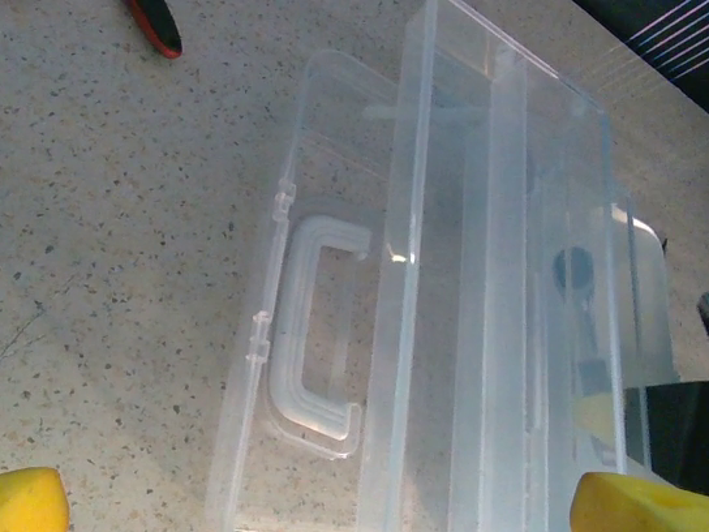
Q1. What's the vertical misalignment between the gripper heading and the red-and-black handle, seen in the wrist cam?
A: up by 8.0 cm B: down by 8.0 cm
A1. A

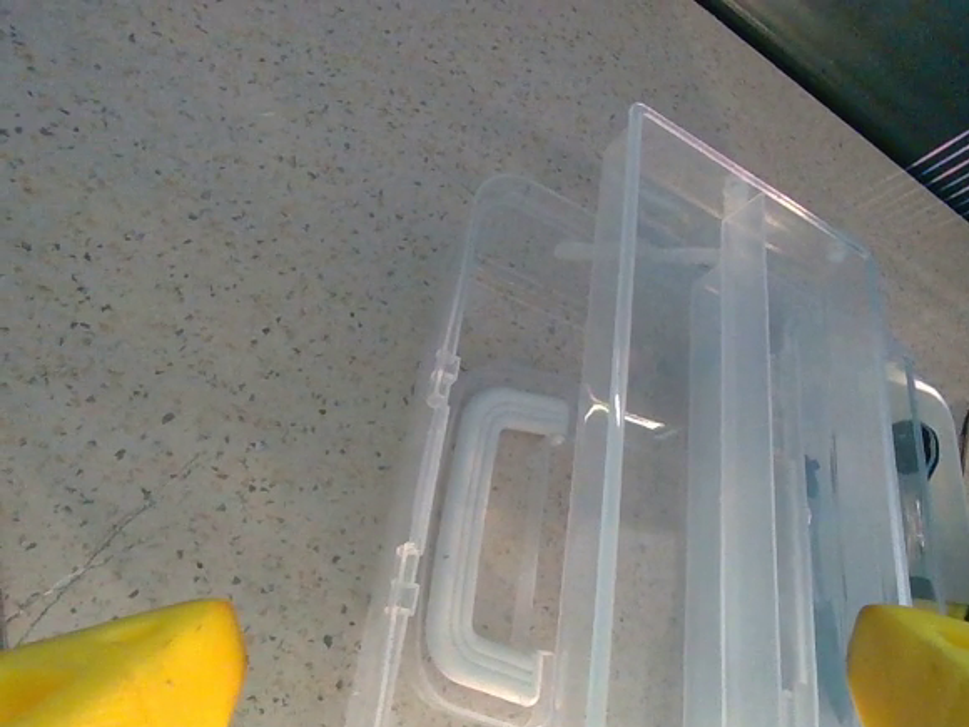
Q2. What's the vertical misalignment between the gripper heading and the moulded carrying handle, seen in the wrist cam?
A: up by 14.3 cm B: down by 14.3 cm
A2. B

